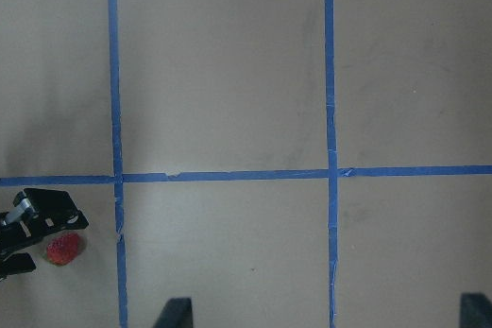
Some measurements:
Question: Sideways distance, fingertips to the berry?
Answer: Left: 26.1 cm

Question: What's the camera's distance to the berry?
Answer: 47.5 cm

